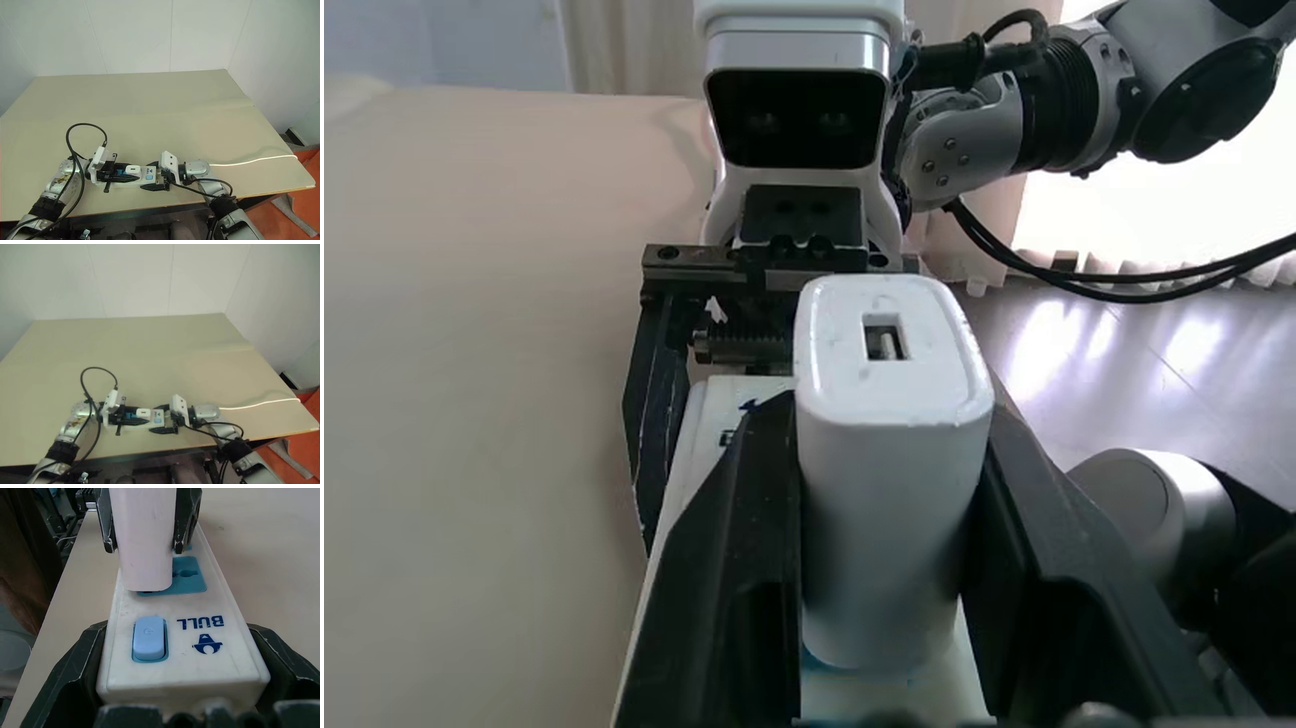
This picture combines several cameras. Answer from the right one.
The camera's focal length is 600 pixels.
Width across the white charger located at 890,457, please. Tell me briefly. -> It's about 20 mm across.
Tell me the actual length of the white charger located at 890,457. Tell me briefly. -> My estimate is 55 mm.
